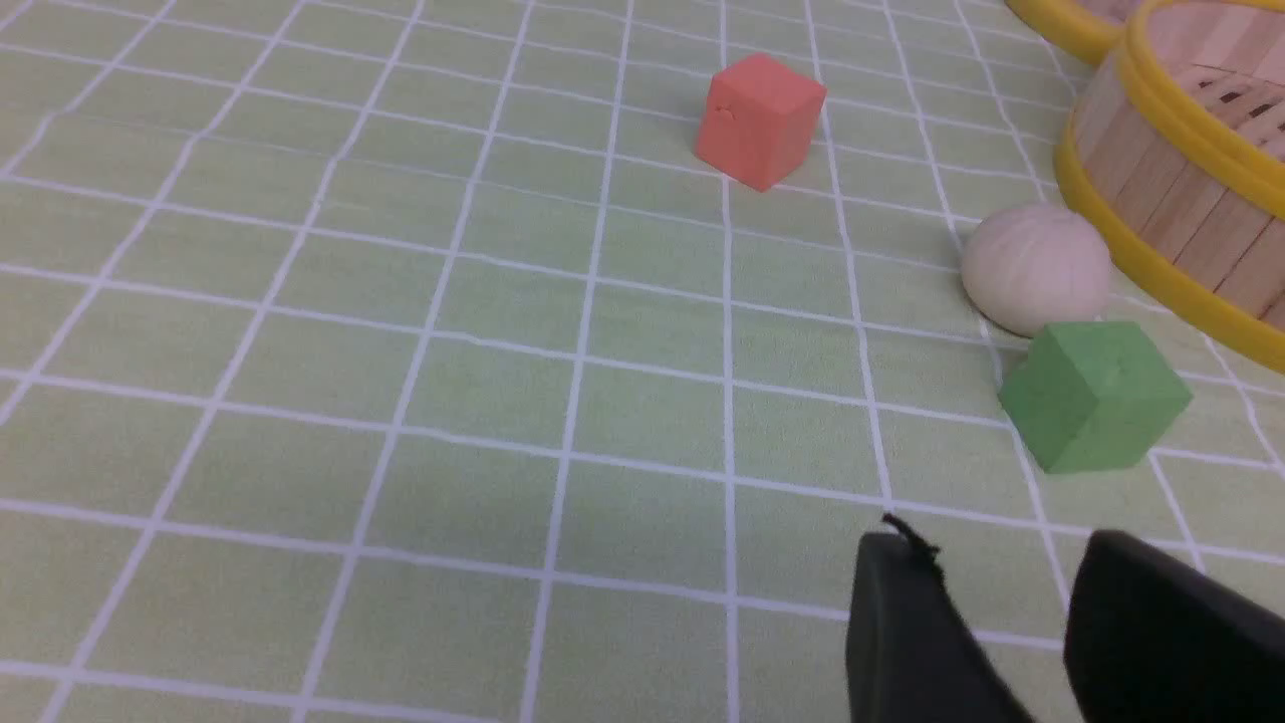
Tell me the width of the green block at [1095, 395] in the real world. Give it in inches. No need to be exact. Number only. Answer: 2
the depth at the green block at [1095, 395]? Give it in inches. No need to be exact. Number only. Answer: 10
